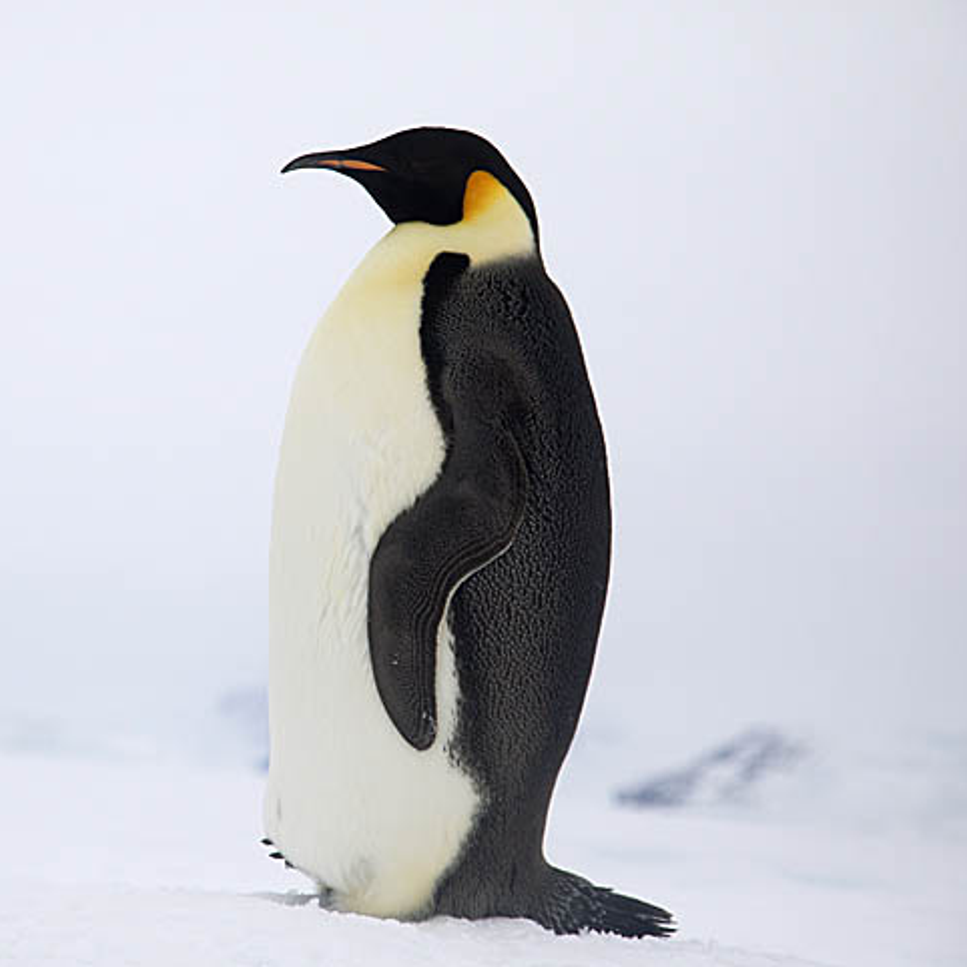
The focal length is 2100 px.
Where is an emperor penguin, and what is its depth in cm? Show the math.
Pixel: (438, 562)
Edge pixels: (432, 911), (444, 129)
Apparent size = √((444 - 432)² + (911 - 129)²) = 782 px
Physical size ≈ 102.0 cm
Distance from the camera = focal length · physical size / apparent size = 2100 · 102.0 / 782 = 273.9 cm
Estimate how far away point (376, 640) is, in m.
2.64
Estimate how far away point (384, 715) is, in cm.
269.4
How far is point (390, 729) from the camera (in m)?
2.69
